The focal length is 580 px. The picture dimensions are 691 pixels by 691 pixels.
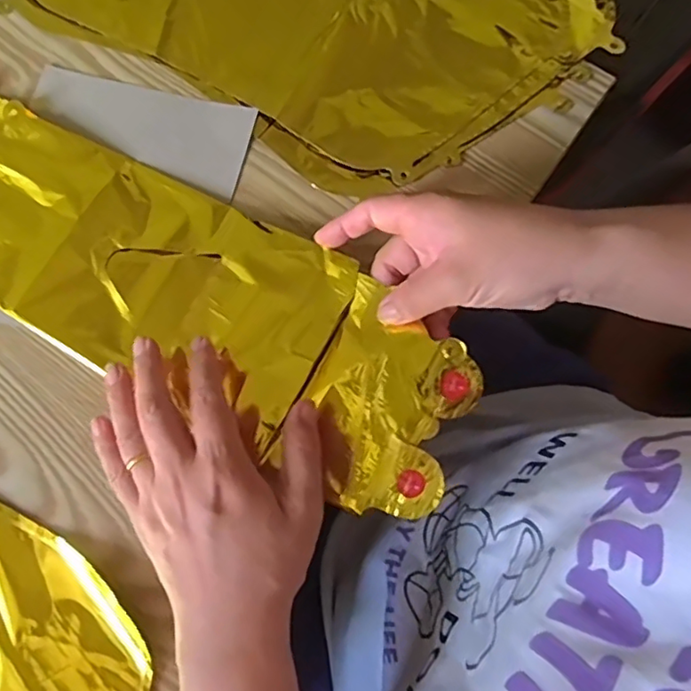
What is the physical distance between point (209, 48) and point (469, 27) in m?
0.195

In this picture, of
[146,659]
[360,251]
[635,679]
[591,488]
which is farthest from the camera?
[360,251]

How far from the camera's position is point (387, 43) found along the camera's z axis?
1.396 feet

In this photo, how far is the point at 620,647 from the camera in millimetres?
221

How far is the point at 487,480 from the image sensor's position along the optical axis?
14.84 inches

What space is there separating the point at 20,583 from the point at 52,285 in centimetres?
17.9

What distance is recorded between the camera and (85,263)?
36.2 cm

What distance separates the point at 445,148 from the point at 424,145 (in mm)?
15

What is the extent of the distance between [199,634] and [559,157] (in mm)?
368

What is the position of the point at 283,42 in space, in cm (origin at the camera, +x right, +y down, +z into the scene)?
(-4.7, -22.7, 41.5)

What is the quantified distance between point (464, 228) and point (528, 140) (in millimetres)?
154

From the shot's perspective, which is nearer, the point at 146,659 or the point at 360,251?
the point at 146,659

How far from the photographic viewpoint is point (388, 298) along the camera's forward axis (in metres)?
0.333

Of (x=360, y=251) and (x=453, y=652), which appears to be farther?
(x=360, y=251)

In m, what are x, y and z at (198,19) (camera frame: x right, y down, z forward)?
(-0.111, -0.247, 0.411)

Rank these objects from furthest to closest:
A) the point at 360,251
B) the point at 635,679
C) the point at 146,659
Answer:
the point at 360,251 → the point at 146,659 → the point at 635,679

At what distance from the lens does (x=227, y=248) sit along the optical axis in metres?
0.366

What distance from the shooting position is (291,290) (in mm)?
358

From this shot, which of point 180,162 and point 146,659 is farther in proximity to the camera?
point 180,162

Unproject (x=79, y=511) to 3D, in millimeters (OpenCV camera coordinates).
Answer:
(-157, 96, 329)

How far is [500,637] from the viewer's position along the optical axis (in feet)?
0.852

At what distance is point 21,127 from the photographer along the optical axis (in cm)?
37.4

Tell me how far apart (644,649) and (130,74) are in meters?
0.438
